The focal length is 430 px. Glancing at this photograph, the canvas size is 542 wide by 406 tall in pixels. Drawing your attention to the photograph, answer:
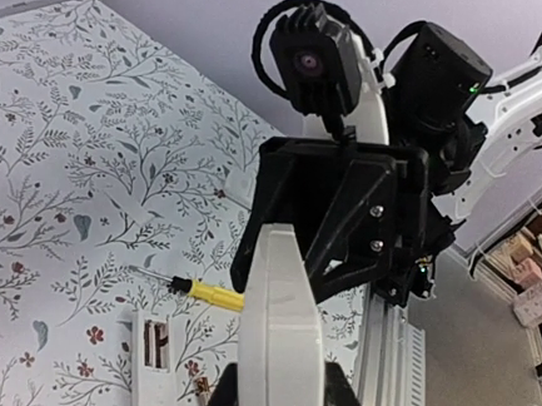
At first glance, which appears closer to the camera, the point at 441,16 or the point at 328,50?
the point at 328,50

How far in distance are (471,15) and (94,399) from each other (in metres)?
0.775

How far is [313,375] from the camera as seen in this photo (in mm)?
70

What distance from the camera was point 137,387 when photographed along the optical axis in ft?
1.059

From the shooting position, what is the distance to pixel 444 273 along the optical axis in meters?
0.793

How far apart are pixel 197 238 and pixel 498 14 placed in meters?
0.627

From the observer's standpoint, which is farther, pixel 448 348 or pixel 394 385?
pixel 448 348

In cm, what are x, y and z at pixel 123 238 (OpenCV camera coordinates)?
(-15.7, 4.0, 43.7)

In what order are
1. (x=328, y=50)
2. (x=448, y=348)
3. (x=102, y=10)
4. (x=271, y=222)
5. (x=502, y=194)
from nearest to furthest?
(x=328, y=50), (x=271, y=222), (x=448, y=348), (x=102, y=10), (x=502, y=194)

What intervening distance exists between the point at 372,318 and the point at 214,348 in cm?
26.3

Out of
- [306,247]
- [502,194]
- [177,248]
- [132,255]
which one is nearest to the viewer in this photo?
[306,247]

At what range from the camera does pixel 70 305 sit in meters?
0.352

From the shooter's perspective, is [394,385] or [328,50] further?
[394,385]

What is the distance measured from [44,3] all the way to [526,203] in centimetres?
103.6

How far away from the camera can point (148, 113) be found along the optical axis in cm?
60.2

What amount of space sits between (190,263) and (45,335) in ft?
0.612

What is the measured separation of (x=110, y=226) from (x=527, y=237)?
4.294ft

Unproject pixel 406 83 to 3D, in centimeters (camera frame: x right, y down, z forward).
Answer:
(9.0, -7.8, 26.6)

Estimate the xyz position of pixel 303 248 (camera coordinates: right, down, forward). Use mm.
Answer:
(18, 25, 236)

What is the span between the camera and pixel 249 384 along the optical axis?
70 mm

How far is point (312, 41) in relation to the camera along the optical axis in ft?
0.597

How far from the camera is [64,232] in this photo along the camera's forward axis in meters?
0.397

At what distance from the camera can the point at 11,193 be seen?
1.254 ft
